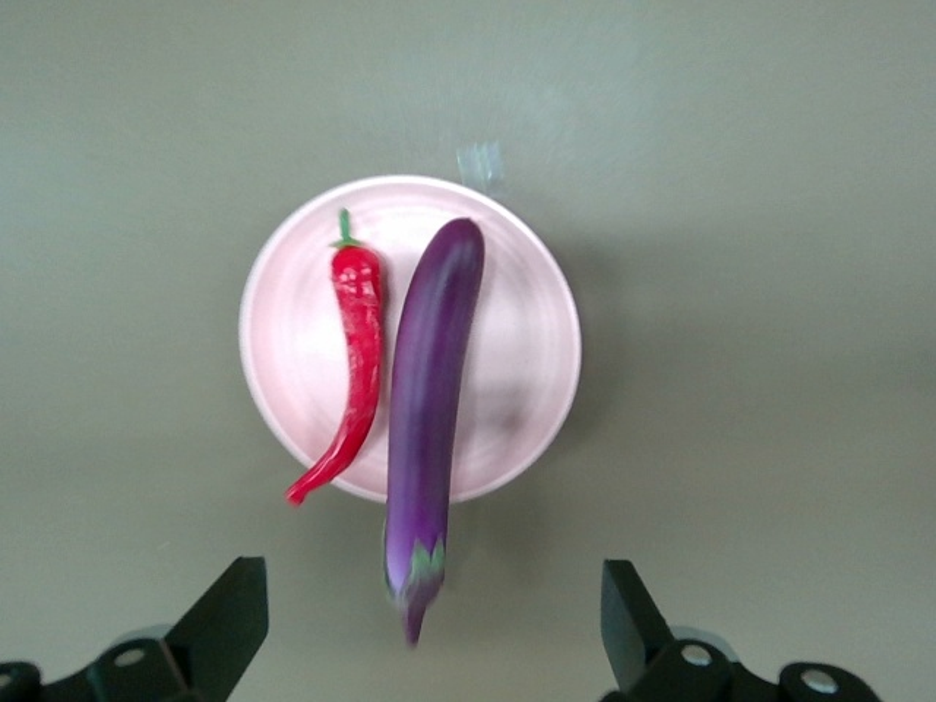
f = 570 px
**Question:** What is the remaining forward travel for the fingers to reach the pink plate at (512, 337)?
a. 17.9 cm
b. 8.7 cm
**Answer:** a.

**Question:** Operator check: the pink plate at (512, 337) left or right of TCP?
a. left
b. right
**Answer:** b.

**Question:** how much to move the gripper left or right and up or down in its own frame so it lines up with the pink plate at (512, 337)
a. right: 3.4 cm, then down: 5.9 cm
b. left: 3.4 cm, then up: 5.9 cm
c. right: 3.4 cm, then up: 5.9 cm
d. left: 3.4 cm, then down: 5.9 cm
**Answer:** c.

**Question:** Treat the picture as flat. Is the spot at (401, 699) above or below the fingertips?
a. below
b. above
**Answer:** a.

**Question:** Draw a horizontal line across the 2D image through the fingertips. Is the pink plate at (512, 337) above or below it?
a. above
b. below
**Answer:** a.

